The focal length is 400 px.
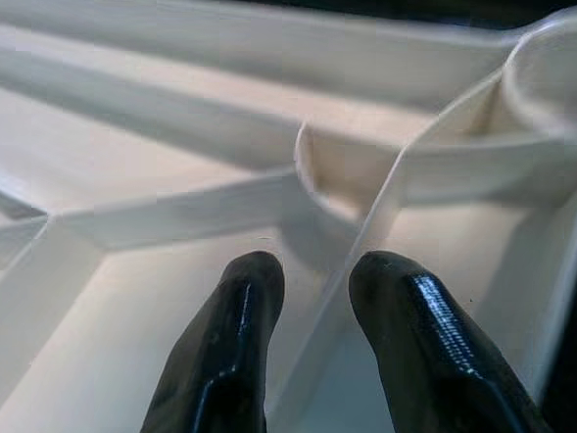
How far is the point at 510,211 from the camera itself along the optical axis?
0.127 meters

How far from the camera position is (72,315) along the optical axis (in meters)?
0.151

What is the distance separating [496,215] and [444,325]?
0.077 meters

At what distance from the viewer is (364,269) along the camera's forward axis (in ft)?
0.298

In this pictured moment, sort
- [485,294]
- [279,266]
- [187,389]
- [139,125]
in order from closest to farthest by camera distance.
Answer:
[187,389] < [279,266] < [485,294] < [139,125]

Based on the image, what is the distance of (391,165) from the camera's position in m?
0.134

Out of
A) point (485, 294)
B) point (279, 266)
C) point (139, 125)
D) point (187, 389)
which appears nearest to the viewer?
point (187, 389)

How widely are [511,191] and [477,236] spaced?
0.018 metres

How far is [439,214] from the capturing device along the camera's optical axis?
133mm

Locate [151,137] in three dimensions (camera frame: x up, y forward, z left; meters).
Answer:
(0.038, 0.189, 0.065)

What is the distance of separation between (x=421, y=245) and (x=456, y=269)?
0.013 m

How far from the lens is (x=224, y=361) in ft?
0.198

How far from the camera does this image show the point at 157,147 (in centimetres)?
18.6

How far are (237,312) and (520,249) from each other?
0.093 m

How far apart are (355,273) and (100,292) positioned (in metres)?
0.106

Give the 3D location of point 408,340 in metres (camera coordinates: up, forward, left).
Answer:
(-0.021, 0.068, -0.021)

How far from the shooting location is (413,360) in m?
0.066

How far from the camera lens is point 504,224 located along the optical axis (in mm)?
125

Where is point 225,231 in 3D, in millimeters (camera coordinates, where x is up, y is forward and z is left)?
(-6, 149, 23)

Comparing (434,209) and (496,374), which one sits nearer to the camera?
(496,374)

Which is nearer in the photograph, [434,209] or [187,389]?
[187,389]

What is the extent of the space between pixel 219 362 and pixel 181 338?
1.6 centimetres
